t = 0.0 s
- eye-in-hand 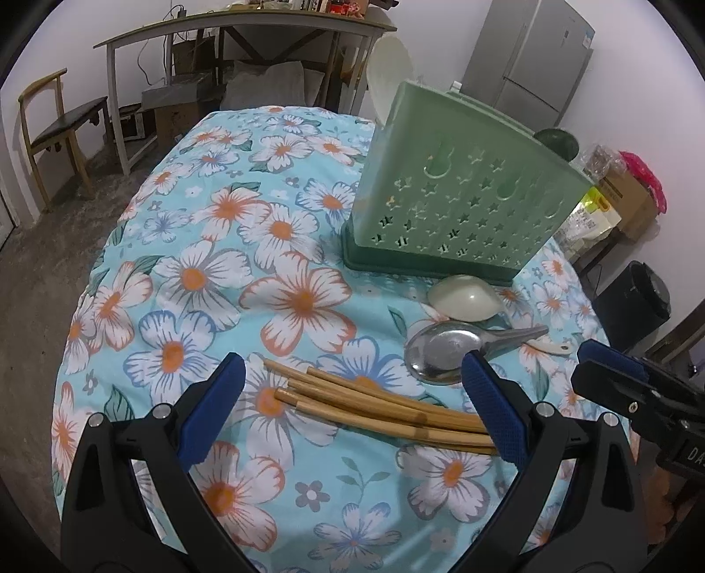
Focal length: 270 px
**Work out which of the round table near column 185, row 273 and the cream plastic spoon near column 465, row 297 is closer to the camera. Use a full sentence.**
Depth-wise, of the round table near column 185, row 273 and the cream plastic spoon near column 465, row 297, the nearer is the round table.

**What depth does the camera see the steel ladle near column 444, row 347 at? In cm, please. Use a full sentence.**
In this image, the depth of the steel ladle near column 444, row 347 is roughly 17.4 centimeters.

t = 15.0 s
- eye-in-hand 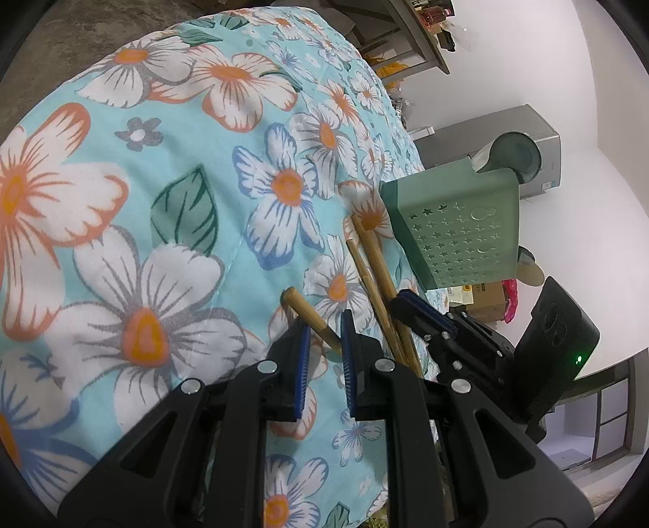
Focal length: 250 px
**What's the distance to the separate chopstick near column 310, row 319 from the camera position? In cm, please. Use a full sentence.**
Judging by eye, the separate chopstick near column 310, row 319 is 10.4 centimeters from the camera.

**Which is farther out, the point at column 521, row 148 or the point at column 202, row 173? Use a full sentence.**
Depth comparison of the point at column 521, row 148 and the point at column 202, row 173: the farther is the point at column 521, row 148.

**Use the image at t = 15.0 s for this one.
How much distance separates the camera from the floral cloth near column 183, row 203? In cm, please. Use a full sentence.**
The distance between the lens and the floral cloth near column 183, row 203 is 6.8 centimeters.

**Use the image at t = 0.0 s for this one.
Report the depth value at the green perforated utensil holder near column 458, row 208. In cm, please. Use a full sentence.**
The distance between the lens and the green perforated utensil holder near column 458, row 208 is 16.8 centimeters.

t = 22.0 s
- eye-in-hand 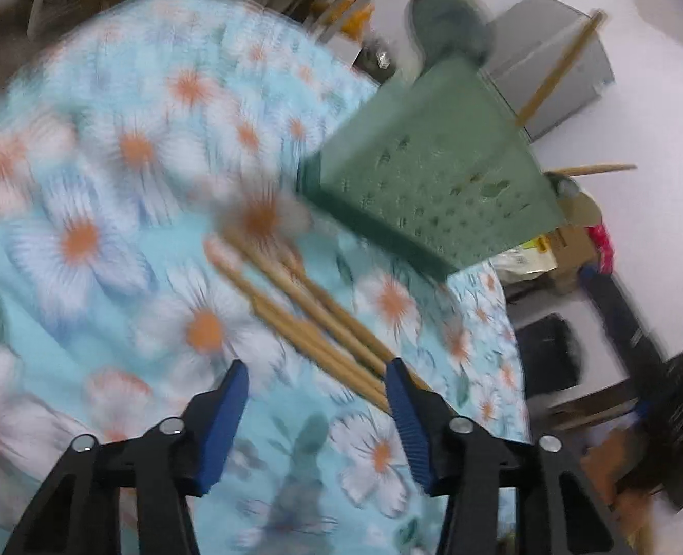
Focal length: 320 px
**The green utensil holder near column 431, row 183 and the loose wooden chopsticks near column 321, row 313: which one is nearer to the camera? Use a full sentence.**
From the camera's viewpoint, the closer of the green utensil holder near column 431, row 183 and the loose wooden chopsticks near column 321, row 313 is the loose wooden chopsticks.

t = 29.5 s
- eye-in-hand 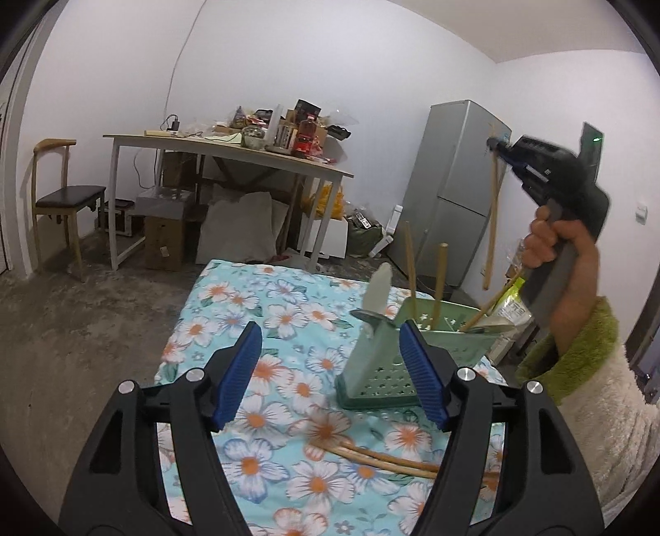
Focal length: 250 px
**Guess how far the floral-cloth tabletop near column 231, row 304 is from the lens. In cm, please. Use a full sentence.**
The floral-cloth tabletop near column 231, row 304 has a depth from the camera of 38.6 centimeters.

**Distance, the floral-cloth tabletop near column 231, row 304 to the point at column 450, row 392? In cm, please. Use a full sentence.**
The real-world distance between the floral-cloth tabletop near column 231, row 304 and the point at column 450, row 392 is approximately 37.6 centimeters.

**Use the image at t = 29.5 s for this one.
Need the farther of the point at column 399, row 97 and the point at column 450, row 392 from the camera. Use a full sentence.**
For the point at column 399, row 97 versus the point at column 450, row 392, the deeper object is the point at column 399, row 97.

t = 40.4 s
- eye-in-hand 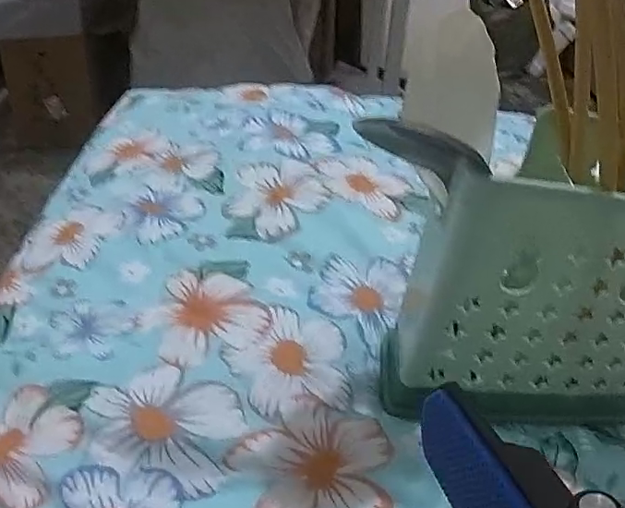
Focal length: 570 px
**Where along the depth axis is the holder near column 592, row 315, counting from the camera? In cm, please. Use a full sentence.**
The holder near column 592, row 315 appears at a camera distance of 22.7 centimeters.

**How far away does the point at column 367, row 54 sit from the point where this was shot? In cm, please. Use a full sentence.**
The camera sees the point at column 367, row 54 at a depth of 172.3 centimeters.

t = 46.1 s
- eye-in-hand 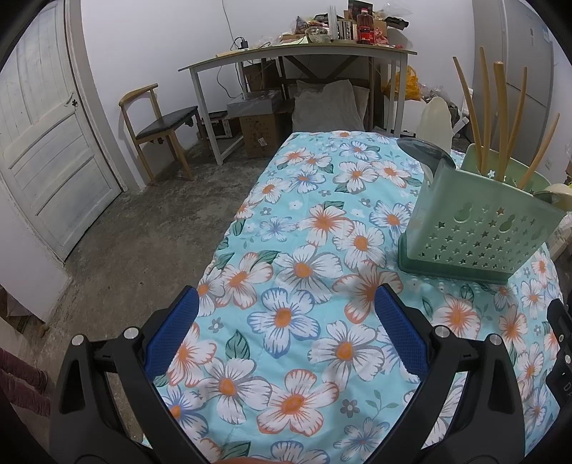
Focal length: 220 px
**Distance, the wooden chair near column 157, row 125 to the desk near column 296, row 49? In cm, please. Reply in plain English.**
Straight-line distance, the wooden chair near column 157, row 125 to the desk near column 296, row 49: 100.1 centimeters.

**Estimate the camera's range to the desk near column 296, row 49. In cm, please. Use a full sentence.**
The desk near column 296, row 49 is at a depth of 72.7 centimeters.

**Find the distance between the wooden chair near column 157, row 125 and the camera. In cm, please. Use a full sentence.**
From the viewpoint of this photo, the wooden chair near column 157, row 125 is 115.3 centimeters away.

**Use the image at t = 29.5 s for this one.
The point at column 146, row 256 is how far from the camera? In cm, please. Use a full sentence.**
Along the camera's viewing axis, the point at column 146, row 256 is 113.7 centimeters out.

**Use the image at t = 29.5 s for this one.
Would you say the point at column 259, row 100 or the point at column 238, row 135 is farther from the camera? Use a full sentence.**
Checking the point at column 259, row 100 against the point at column 238, row 135, the farther from the camera turns out to be the point at column 259, row 100.

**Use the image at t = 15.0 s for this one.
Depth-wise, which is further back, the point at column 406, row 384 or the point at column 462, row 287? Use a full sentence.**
Of the point at column 406, row 384 and the point at column 462, row 287, the more remote from the camera is the point at column 462, row 287.

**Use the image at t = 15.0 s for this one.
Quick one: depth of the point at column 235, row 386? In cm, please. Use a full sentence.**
Measured from the camera, the point at column 235, row 386 is 6.6 centimeters away.

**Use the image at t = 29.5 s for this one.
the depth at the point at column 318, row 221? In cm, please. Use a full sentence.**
The distance between the camera and the point at column 318, row 221 comes out to 192.9 centimeters.

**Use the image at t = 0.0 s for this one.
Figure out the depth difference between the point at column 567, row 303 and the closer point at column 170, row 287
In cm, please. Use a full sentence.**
The camera's distance to the point at column 567, row 303 is greater than its distance to the point at column 170, row 287 by 10.8 centimeters.

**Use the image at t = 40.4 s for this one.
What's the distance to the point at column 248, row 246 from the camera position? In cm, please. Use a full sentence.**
The camera sees the point at column 248, row 246 at a depth of 33.5 centimeters.

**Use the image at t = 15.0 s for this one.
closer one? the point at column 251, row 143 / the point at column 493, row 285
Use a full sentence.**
Of the point at column 493, row 285 and the point at column 251, row 143, the one nearer the lens is the point at column 251, row 143.

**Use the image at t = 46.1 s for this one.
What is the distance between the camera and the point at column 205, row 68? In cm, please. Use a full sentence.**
The distance between the lens and the point at column 205, row 68 is 90.7 centimeters.

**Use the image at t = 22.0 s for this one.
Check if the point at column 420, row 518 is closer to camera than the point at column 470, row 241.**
Yes

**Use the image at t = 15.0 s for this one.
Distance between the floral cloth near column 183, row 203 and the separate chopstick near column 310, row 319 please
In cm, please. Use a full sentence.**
The estimated distance from the separate chopstick near column 310, row 319 to the floral cloth near column 183, row 203 is 6.8 centimeters.

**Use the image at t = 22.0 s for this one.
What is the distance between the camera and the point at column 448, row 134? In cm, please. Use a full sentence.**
The point at column 448, row 134 has a depth from the camera of 15.9 centimeters.

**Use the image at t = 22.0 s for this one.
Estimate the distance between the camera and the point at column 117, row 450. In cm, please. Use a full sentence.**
Measured from the camera, the point at column 117, row 450 is 6.0 centimeters away.

